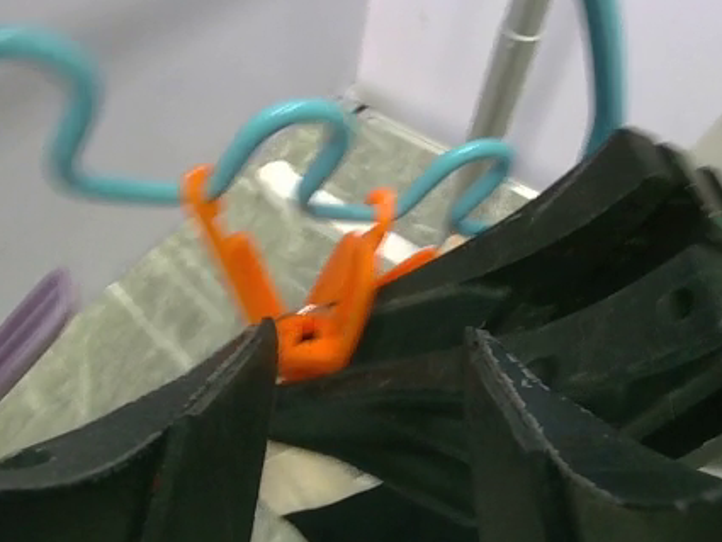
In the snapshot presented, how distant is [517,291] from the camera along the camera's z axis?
166mm

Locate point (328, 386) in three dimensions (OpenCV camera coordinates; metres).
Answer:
(-0.008, 0.029, 0.168)

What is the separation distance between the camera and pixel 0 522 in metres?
0.050

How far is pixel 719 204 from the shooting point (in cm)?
14.6

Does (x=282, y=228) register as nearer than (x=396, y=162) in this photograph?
Yes

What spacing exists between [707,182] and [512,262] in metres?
0.049

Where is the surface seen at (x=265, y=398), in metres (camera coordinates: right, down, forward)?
(-0.019, 0.026, 0.139)

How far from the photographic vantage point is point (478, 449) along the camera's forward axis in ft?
0.401

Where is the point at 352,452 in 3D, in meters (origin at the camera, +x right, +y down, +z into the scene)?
(-0.002, 0.050, 0.184)

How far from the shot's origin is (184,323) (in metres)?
0.507

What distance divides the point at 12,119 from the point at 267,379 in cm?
30.3

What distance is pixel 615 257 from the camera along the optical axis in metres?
0.155

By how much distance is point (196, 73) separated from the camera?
0.497 metres

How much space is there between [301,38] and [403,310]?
50.0 cm

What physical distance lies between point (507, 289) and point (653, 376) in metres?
0.041

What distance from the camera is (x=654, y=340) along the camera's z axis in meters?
0.133

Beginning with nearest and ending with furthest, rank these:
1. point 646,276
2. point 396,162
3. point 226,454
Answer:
point 226,454, point 646,276, point 396,162

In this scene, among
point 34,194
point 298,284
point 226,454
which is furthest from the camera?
point 298,284

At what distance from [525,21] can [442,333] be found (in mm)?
259

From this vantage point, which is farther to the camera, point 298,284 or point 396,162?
point 396,162

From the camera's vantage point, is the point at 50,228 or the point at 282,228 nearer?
the point at 50,228

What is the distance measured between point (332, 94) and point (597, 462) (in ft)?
2.281

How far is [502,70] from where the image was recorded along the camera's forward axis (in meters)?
0.389
